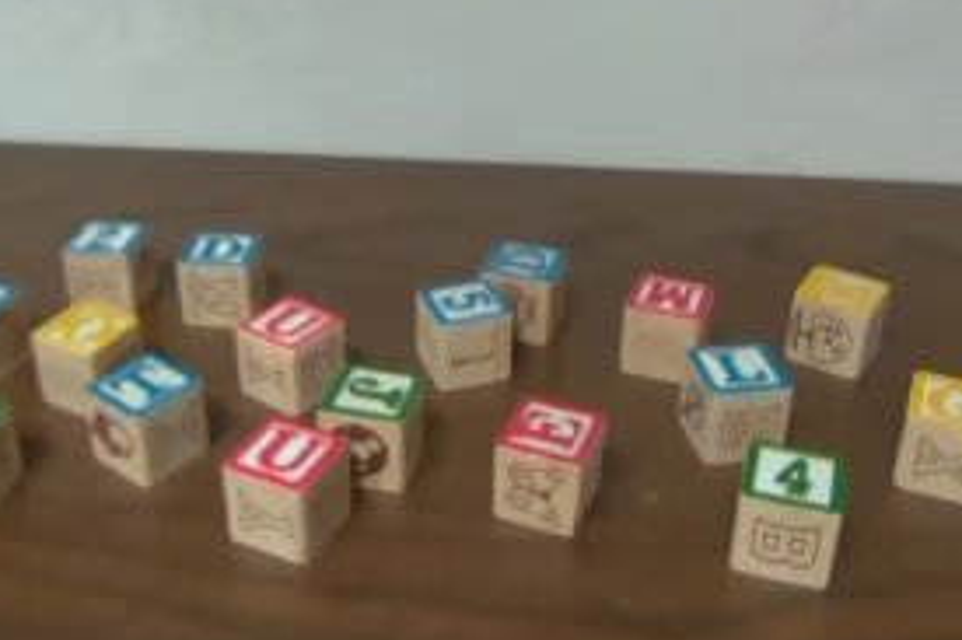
(1) How wide do my fingers need to spread to hold the green-lettered cube at (372,403), in inches?
Solution: 1.3 in.
(2) How far is the green-lettered cube at (372,403) from me, looking through this camera?
(1) 26.9 in (2) 47.9 in (3) 15.1 in (4) 8.5 in
Solution: (3) 15.1 in
